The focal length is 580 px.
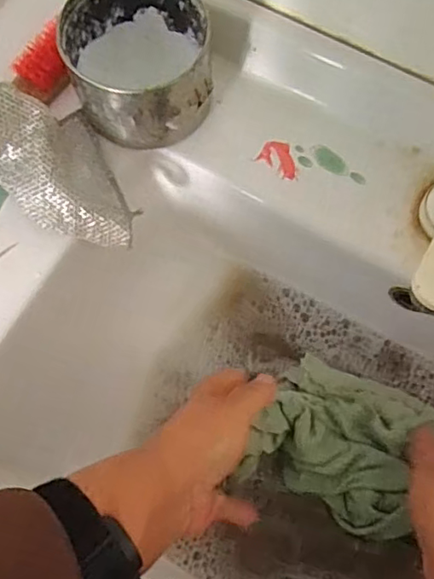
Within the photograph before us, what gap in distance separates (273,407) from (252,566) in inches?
4.92

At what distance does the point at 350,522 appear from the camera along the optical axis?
45.2 centimetres

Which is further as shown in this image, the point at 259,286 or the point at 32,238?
the point at 259,286

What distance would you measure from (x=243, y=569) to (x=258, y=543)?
0.022m

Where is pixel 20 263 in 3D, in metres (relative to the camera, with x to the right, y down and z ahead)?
(-0.142, -0.018, 0.424)

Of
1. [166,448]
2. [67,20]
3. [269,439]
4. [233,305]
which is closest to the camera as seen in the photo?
[166,448]

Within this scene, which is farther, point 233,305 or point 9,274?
point 233,305

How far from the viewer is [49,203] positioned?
410 millimetres

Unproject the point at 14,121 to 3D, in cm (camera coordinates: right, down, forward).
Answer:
(-13.8, -11.4, 40.2)

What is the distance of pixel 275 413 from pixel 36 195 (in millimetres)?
240

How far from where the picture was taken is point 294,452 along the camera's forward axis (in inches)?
18.21

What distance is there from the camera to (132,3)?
44.0 centimetres

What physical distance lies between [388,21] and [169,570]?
436 mm

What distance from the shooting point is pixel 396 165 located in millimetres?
438

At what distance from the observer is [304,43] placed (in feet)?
1.432

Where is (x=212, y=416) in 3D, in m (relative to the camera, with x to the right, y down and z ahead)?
(-0.003, 0.078, 0.359)

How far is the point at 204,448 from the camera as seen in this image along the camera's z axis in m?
0.340

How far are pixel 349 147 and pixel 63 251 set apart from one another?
230 millimetres

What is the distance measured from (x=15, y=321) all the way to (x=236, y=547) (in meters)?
0.243

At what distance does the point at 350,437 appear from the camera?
46.1 cm

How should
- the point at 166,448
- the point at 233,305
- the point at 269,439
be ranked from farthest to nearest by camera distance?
the point at 233,305 > the point at 269,439 > the point at 166,448

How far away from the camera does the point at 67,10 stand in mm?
401

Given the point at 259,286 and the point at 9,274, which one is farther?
the point at 259,286
